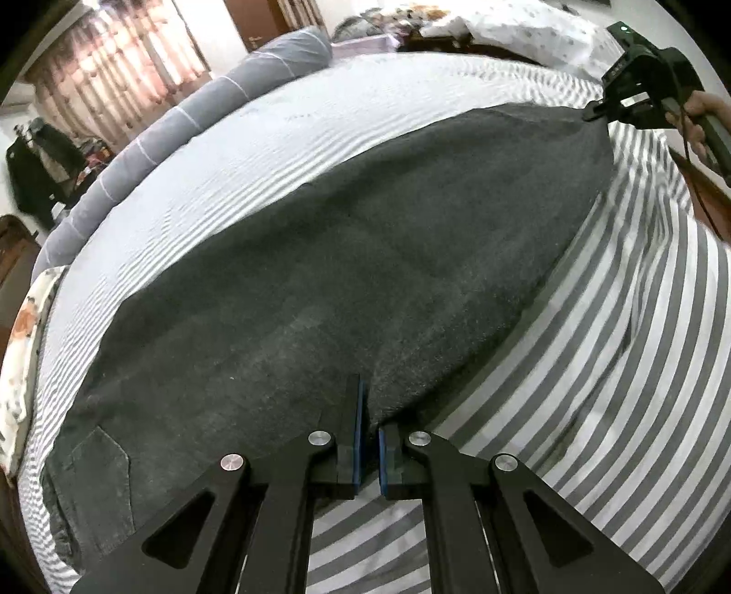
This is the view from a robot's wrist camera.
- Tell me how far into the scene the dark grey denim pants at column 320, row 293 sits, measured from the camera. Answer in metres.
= 0.161
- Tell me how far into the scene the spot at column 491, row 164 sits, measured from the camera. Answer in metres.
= 0.192
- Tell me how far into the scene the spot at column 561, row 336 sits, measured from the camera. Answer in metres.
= 0.137
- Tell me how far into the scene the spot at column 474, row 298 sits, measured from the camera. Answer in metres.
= 0.135
